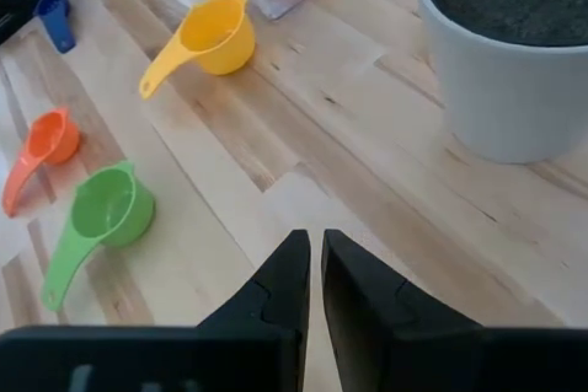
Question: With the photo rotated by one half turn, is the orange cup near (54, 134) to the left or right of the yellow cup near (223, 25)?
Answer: right

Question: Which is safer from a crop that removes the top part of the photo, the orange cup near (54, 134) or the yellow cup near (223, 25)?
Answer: the orange cup

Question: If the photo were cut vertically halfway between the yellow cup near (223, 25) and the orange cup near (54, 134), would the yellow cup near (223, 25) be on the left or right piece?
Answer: right

